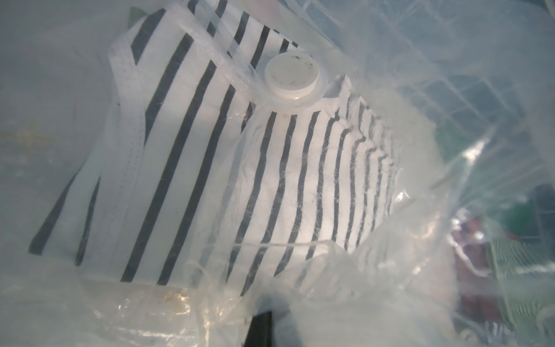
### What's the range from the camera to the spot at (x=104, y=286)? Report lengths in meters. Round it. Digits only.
0.12

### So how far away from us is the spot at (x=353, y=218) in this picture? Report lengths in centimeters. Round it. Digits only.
19

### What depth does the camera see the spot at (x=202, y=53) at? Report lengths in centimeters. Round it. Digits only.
15

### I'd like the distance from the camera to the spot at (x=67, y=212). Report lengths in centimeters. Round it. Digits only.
12

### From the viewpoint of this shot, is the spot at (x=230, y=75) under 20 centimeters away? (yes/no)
yes

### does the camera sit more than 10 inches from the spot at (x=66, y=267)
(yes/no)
no

